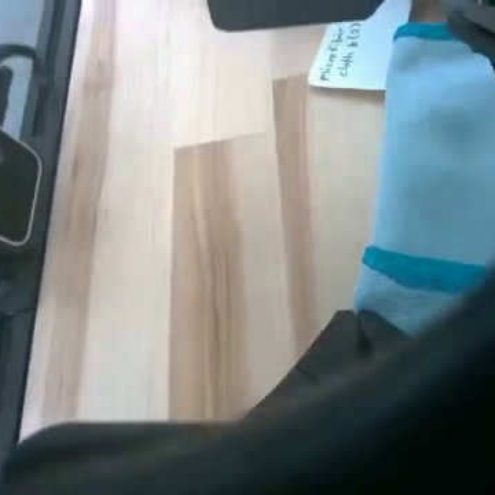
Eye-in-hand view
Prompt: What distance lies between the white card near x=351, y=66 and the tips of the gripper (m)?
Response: 0.122

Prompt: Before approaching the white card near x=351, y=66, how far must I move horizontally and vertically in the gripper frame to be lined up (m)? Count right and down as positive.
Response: (0.005, -0.062)

